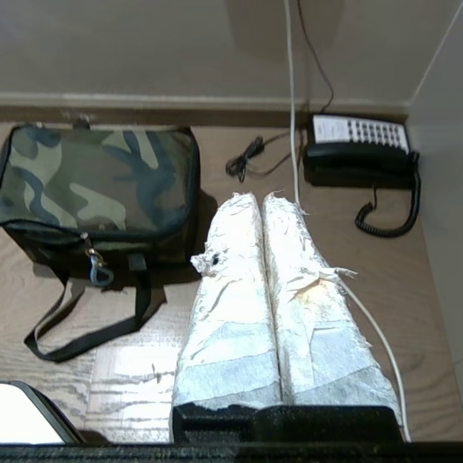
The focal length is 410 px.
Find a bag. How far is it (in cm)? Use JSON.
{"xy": [91, 201], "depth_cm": 64.3}
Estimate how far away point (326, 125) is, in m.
0.876
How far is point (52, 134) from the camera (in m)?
0.692
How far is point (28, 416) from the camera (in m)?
0.423
